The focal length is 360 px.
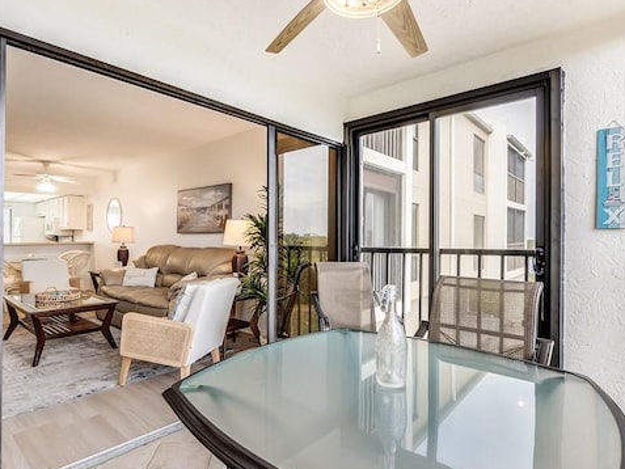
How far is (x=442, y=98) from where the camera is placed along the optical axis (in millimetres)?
3033

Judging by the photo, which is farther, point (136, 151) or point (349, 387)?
point (136, 151)

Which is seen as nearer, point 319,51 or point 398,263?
point 319,51

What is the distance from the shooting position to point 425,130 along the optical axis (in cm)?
470

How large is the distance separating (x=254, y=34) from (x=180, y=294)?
193 centimetres

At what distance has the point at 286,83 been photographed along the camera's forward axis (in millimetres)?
3081

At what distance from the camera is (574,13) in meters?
2.31

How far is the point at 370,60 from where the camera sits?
2826 mm

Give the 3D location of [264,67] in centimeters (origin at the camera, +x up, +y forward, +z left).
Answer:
(132, 283, 39)

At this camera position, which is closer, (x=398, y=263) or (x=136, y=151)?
(x=398, y=263)

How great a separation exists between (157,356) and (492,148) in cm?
415

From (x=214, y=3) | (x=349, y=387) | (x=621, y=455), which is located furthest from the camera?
(x=214, y=3)

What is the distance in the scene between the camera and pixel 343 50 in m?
2.65

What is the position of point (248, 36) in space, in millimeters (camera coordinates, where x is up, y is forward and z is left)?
(1343, 2411, 444)

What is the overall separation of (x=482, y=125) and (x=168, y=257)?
4503 millimetres

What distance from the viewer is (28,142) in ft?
16.0

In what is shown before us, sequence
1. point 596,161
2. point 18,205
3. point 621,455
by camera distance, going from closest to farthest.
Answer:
point 621,455
point 596,161
point 18,205

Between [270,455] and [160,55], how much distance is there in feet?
7.42

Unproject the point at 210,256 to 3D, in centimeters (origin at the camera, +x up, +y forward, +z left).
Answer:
(-29, 463, 135)

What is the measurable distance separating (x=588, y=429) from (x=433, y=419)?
0.41m

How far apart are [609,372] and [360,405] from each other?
6.92 feet

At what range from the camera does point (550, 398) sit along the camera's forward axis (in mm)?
1235

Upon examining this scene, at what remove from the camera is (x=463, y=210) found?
14.5 feet
